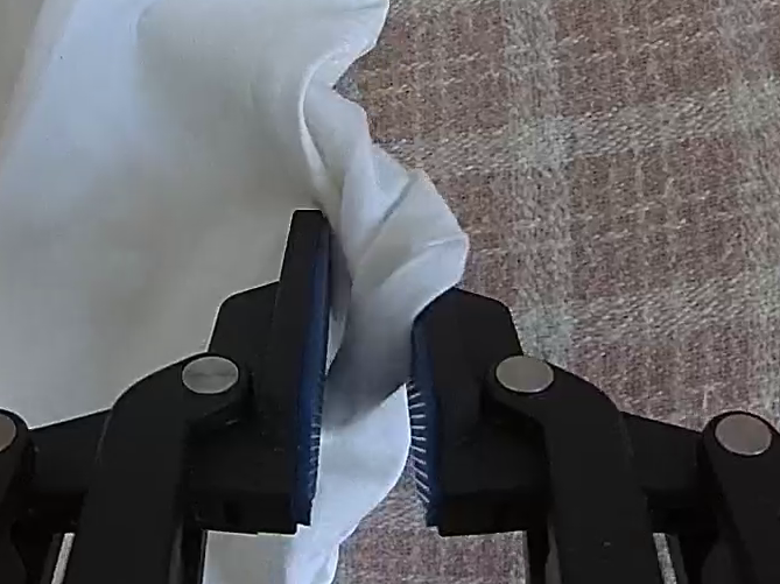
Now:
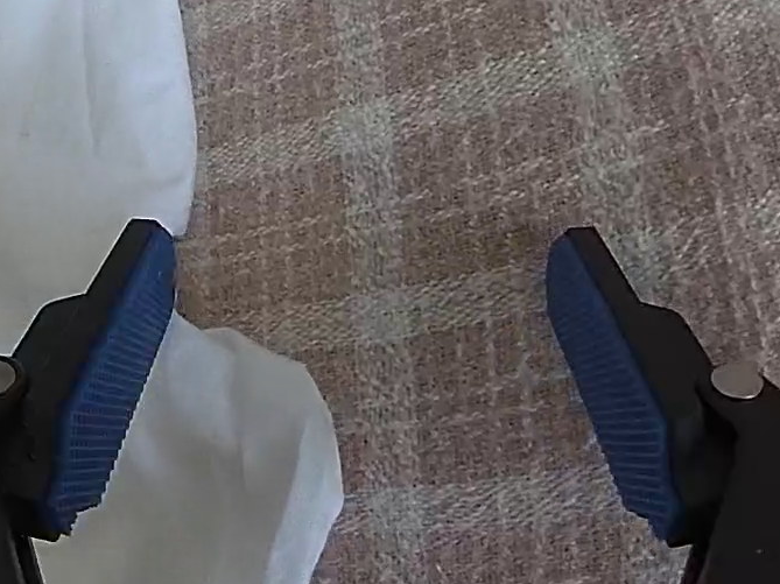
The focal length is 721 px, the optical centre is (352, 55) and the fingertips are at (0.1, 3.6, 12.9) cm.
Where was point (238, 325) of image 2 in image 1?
[390, 153]
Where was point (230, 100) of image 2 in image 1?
out of view
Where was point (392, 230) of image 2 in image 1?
[550, 68]
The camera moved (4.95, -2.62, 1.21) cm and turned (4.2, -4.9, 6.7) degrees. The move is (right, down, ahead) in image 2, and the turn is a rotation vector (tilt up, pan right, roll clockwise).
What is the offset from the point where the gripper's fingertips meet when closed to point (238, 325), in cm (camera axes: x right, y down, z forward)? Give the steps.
Match in image 1: (390, 153)
Lens distortion: large, but it mostly cancels out here
Corrected for the turn = (390, 153) rotated by (-4.2, 4.9, -6.7) degrees = (468, 200)
Parallax in x = 468 − 238 = 230 px
Pixels from centre = 468 − 352 = 116 px
Depth = (focal length × move right − pixels from centre × move ahead) ÷ parallax = (721 × 4.95 − 116 × 1.21) ÷ 230 = (3568.95 − 140.36) ÷ 230 = 3428.59 ÷ 230 = 14.9 cm
Right of the camera ≈ -2.5 cm
Down from the camera ≈ 5.9 cm
From the fingertips = (right, down, depth) − fingertips = (-2.5, 5.9, 14.9) − (0.1, 3.6, 12.9) = (-2.6, 2.3, 2.0) cm
Would closing now pinch that exact spot? no
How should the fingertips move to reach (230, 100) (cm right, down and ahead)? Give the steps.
Match in image 1: out of view, so can't triangulate
Depth by eye ≈ 17.0 cm
Right of the camera = (x − centre x) × depth ÷ focal length = (230 − 352) × 17.0 ÷ 721 = -2.9 cm
Down from the camera = (y − centre y) × depth ÷ focal length = (100 − 55) × 17.0 ÷ 721 = 1.1 cm
From the fingertips = (right, down, depth) − fingertips = (-2.9, 1.1, 17.0) − (0.1, 3.6, 12.9) = (-3.0, -2.5, 4.1) cm
Would closing now pinch that exact spot? no
